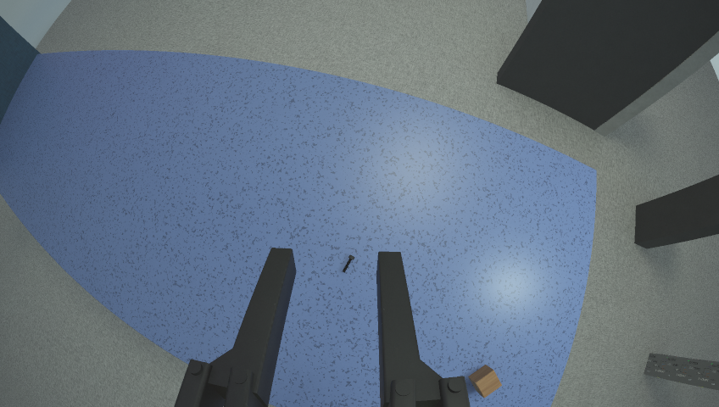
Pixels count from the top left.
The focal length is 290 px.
the block at (485, 381) lateral side vs the fingertips = right
remaining stroke from fingertips to the spot at (312, 262) = 0.19m
finger-to-bolt at (348, 263) gap = 0.26m
distance, fingertips to the spot at (324, 277) = 0.27m
the block at (485, 381) distance along gripper axis = 0.05m
the spot at (312, 262) left/right from fingers = left 0.06m
the spot at (438, 174) from gripper fingertips = 0.32m
